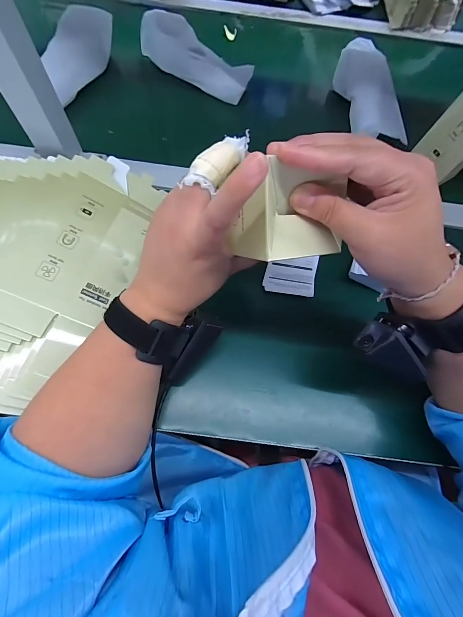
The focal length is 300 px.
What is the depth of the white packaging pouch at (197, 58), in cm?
48.5
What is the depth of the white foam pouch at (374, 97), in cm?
48.6
